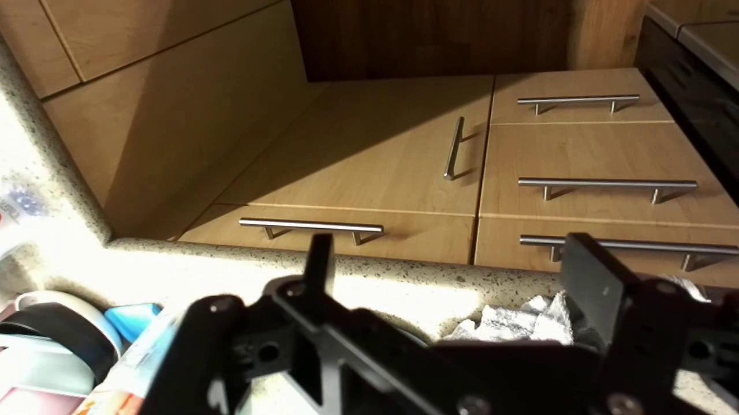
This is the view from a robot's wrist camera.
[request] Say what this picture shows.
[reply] It shows a kitchen seen from above, with my gripper over a counter in front of wooden cabinetry.
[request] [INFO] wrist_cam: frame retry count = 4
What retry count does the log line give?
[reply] 4
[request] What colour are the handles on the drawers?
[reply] Silver
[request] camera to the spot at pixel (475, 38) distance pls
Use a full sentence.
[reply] The camera depth at the spot at pixel (475, 38) is 114.8 centimetres.
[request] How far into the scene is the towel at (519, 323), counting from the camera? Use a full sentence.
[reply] In this image, the depth of the towel at (519, 323) is roughly 40.4 centimetres.
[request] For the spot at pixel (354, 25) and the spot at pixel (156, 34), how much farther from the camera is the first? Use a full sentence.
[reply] The depth of the spot at pixel (354, 25) exceeds that of the spot at pixel (156, 34) by 50.3 centimetres.
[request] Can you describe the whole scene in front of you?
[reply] I'm looking down over a speckled countertop in a kitchen, with light wood cabinets and drawers below it and a wooden floor beyond. My dark gripper is at the bottom of the view, with a crumpled grey and white cloth-like item near it. Some colourful items are grouped on the counter at the lower left.
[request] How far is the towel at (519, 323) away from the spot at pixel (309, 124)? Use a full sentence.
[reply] The direct distance between the towel at (519, 323) and the spot at pixel (309, 124) works out to 73.3 centimetres.
